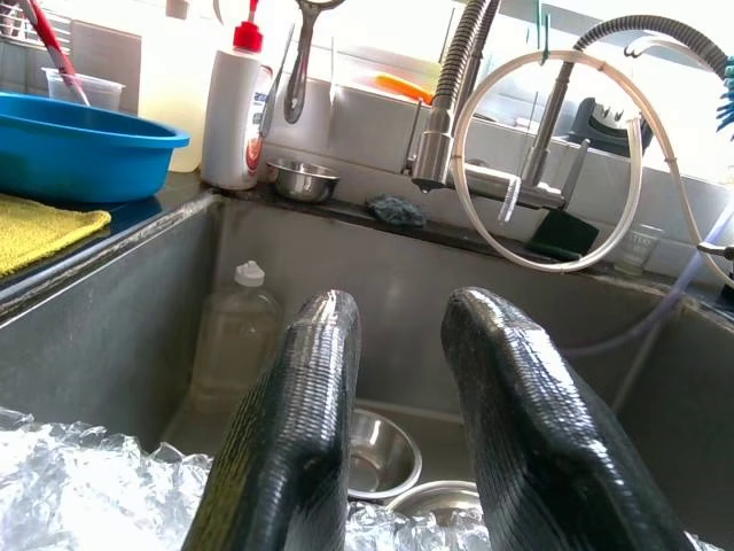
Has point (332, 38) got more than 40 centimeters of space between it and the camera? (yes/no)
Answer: Yes.
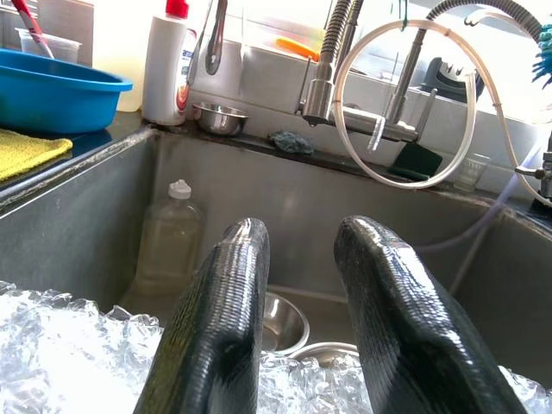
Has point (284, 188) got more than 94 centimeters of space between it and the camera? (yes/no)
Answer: No.
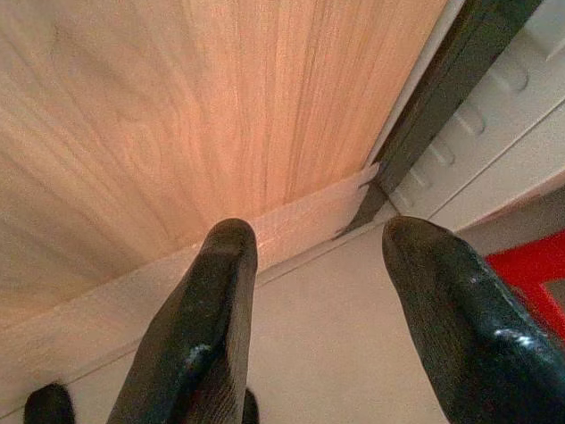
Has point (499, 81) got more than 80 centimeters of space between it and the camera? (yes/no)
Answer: No.
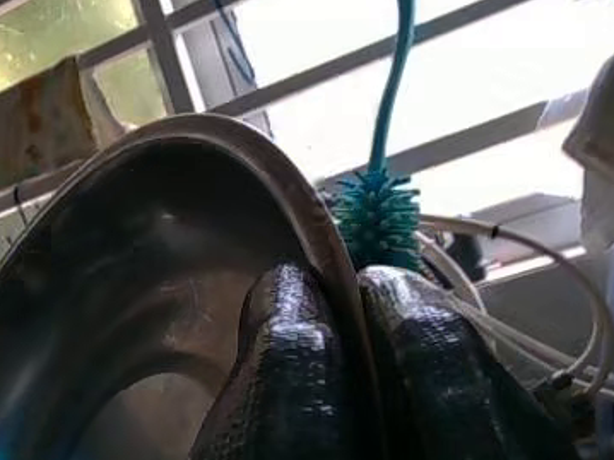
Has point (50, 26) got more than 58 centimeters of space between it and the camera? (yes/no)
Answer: Yes.
